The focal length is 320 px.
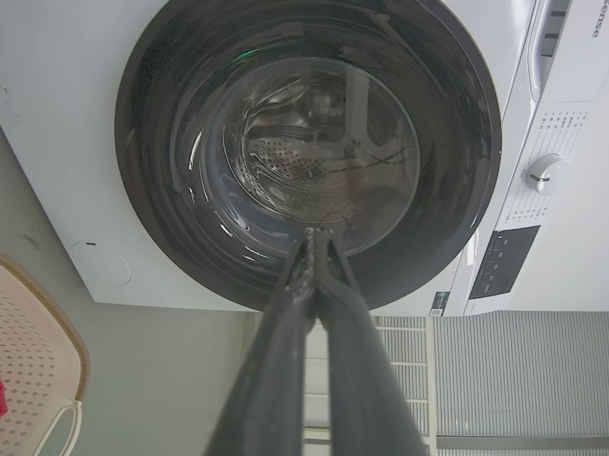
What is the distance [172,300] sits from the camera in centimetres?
63.2

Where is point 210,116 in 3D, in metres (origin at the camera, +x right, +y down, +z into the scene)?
(-0.123, -0.147, 0.415)

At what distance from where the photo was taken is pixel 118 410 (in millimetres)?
774

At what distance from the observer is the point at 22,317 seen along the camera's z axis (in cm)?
43.9

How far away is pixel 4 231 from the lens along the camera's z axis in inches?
19.93

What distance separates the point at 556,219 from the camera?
0.532m

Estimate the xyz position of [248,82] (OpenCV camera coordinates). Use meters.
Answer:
(-0.071, -0.183, 0.393)

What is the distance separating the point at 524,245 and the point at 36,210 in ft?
2.797

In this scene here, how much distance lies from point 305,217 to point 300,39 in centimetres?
28.0

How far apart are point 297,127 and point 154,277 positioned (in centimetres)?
39.0

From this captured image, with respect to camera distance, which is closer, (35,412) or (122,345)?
(35,412)

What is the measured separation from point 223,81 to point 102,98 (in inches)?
7.41

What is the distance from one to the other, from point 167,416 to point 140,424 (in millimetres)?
143

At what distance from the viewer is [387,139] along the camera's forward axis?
43.5 centimetres

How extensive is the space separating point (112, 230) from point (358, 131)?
1.474ft

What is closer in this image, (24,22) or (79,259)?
(24,22)

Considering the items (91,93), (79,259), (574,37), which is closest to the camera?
(574,37)

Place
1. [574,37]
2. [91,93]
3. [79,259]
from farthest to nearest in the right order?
[79,259] > [91,93] > [574,37]

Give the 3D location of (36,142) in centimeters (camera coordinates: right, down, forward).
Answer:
(-41.4, -13.2, 49.1)

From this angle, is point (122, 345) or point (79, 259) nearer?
point (79, 259)

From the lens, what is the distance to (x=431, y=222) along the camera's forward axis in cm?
44.3

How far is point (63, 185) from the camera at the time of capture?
0.526 meters

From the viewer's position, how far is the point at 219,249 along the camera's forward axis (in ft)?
1.656
